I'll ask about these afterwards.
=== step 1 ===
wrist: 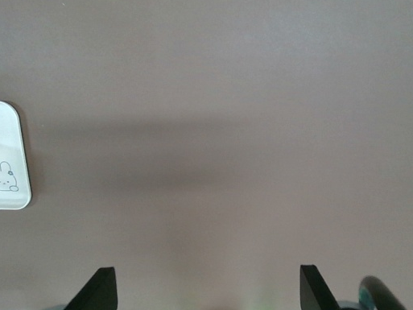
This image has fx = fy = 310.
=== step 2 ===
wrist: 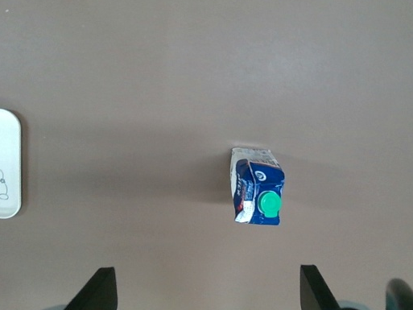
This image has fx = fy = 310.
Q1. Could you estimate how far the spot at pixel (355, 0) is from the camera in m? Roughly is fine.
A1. about 0.54 m

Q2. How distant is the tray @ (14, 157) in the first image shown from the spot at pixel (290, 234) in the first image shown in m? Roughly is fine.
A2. about 0.57 m

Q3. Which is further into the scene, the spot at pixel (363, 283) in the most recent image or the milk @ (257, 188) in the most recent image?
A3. the spot at pixel (363, 283) in the most recent image

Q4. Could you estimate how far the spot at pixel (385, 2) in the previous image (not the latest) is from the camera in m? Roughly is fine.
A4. about 0.49 m

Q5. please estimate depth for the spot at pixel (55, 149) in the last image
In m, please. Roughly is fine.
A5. about 0.63 m

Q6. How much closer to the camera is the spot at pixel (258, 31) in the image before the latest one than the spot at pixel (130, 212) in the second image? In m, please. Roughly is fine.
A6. 0.12 m

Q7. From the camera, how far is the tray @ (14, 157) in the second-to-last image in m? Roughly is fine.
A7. about 0.63 m

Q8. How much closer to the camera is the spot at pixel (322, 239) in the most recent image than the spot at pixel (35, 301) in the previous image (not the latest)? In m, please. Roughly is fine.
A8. 0.10 m

